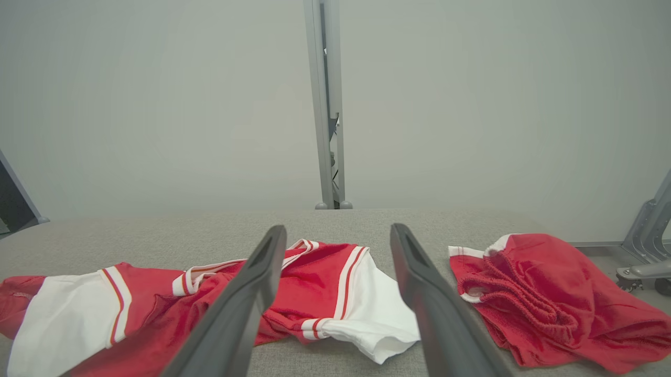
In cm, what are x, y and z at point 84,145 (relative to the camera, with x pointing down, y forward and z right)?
(-18.9, 73.2, -72.8)

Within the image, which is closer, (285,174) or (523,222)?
(523,222)

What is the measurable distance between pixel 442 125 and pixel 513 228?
0.36 metres

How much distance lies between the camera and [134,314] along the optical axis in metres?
0.22

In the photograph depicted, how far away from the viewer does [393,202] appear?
786 millimetres

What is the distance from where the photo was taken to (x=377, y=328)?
0.21m

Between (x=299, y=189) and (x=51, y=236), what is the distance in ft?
1.78

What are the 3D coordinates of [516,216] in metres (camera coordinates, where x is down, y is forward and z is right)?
(0.012, 0.468, 0.331)

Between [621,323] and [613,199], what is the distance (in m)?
0.81

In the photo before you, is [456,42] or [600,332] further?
[456,42]

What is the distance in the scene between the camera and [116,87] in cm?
65.9

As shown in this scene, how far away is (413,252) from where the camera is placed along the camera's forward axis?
0.300 feet

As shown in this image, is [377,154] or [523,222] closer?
[523,222]

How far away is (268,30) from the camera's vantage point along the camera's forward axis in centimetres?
59.5

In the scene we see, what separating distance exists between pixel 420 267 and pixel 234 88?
0.72 m

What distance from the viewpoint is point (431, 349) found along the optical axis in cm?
6.9

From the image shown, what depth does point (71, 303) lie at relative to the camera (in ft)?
0.84

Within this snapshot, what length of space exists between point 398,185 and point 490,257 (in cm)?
50.2

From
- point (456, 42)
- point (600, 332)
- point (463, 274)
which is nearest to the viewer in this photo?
point (600, 332)

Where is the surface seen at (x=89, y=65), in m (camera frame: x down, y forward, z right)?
(-0.372, 0.634, -0.626)

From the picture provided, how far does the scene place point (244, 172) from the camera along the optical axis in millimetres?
760

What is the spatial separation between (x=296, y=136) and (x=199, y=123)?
26.5cm

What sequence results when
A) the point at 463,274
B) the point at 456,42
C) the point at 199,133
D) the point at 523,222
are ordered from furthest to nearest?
the point at 199,133
the point at 456,42
the point at 523,222
the point at 463,274
